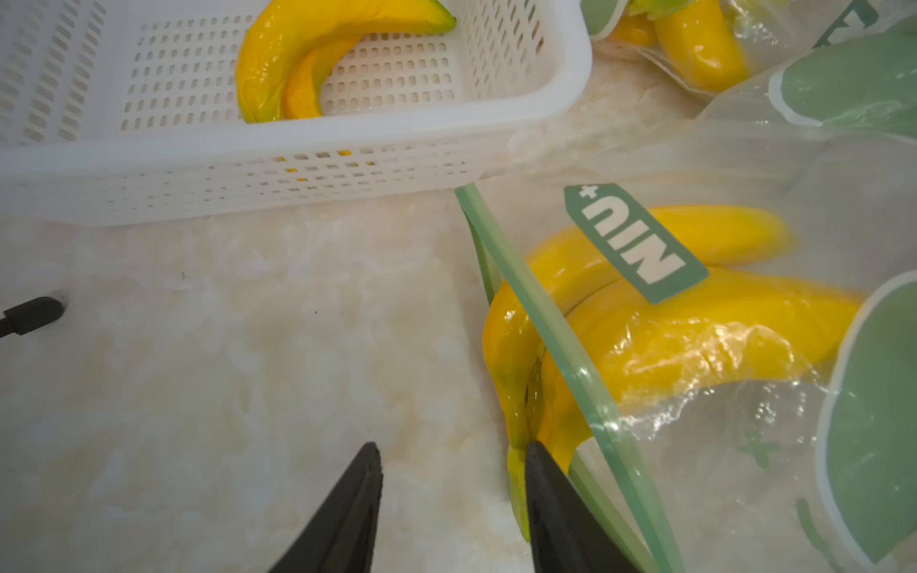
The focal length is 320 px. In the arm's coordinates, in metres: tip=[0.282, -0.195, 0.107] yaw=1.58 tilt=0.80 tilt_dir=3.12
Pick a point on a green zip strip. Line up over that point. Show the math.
Green zip strip: at (603, 430)
Where the gripper would land: (448, 427)
Offset right in the picture ≈ 0.048 m
Offset up in the picture ≈ 0.007 m
Picture right, in the arm's axes = (cos(yaw), sin(yaw)) = (cos(1.58), sin(1.58)) = (-0.009, 1.000)
Picture up, in the arm's axes = (-sin(yaw), cos(yaw)) = (-1.000, -0.009)
Move = offset right · picture right + offset up · picture up = 0.048 · (-0.009, 1.000) + 0.007 · (-1.000, -0.009) = (-0.007, 0.048) m
Goal = tip + move = (0.282, -0.195) + (-0.007, 0.048) = (0.275, -0.147) m
Length of the move = √((-0.007)² + 0.048²) = 0.049 m
Lined up before the move (within 0.02 m)? 0.049 ≥ 0.02, so no
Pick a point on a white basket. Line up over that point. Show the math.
White basket: at (106, 165)
Where the gripper would land: (448, 427)
Offset right in the picture ≈ -0.131 m
Offset up in the picture ≈ 0.094 m
Picture right, in the arm's axes = (cos(yaw), sin(yaw)) = (cos(1.58), sin(1.58)) = (-0.009, 1.000)
Picture up, in the arm's axes = (-sin(yaw), cos(yaw)) = (-1.000, -0.009)
Move = offset right · picture right + offset up · picture up = -0.131 · (-0.009, 1.000) + 0.094 · (-1.000, -0.009) = (-0.093, -0.132) m
Goal = tip + move = (0.282, -0.195) + (-0.093, -0.132) = (0.189, -0.327) m
Length of the move = √((-0.093)² + (-0.132)²) = 0.161 m
Lined up before the move (within 0.02 m)? 0.161 ≥ 0.02, so no
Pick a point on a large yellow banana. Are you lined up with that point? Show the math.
Large yellow banana: at (294, 25)
Where the gripper would land: (448, 427)
Offset right in the picture ≈ -0.096 m
Offset up in the picture ≈ 0.217 m
Picture right, in the arm's axes = (cos(yaw), sin(yaw)) = (cos(1.58), sin(1.58)) = (-0.009, 1.000)
Picture up, in the arm's axes = (-sin(yaw), cos(yaw)) = (-1.000, -0.009)
Move = offset right · picture right + offset up · picture up = -0.096 · (-0.009, 1.000) + 0.217 · (-1.000, -0.009) = (-0.216, -0.098) m
Goal = tip + move = (0.282, -0.195) + (-0.216, -0.098) = (0.066, -0.293) m
Length of the move = √((-0.216)² + (-0.098)²) = 0.237 m
Lined up (within 0.02 m)? 0.237 ≥ 0.02, so no
